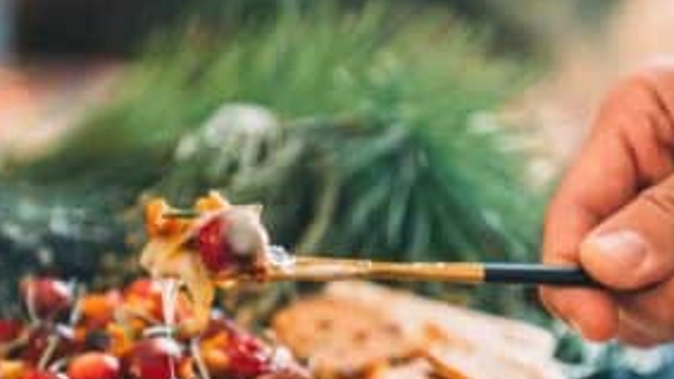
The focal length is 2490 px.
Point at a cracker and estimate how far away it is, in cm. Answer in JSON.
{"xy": [446, 320], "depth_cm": 79.9}
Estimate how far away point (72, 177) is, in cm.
89.5
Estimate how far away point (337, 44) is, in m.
0.936
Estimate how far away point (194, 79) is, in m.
0.961
